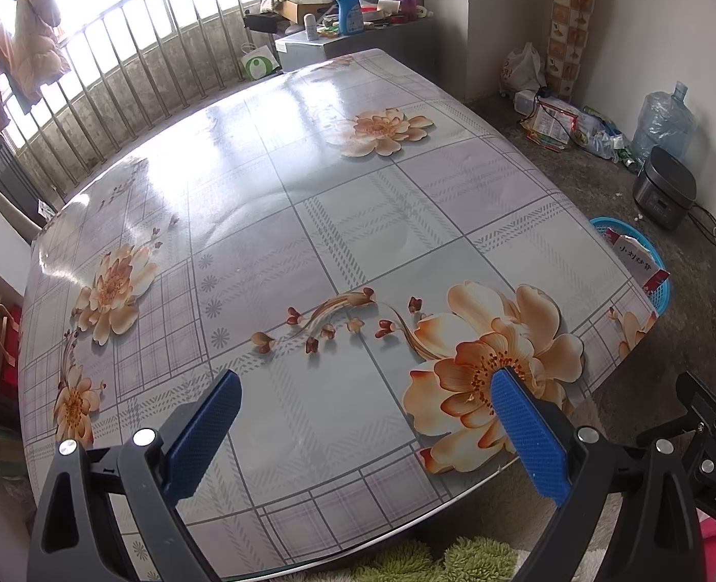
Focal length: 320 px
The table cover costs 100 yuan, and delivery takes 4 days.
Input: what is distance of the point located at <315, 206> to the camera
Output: 25.3 cm
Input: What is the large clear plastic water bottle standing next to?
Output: It is next to a black appliance on the floor.
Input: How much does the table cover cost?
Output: 100 yuan
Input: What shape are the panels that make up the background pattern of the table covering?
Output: Squares and rectangles
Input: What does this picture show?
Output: A robot gripper with two blue-padded fingers faces a large table covered in a shiny, flower-patterned cloth, with a barred window and assorted household items around it.
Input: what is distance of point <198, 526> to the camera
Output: 13.3 cm
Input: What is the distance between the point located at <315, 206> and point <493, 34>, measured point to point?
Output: 142.7 cm
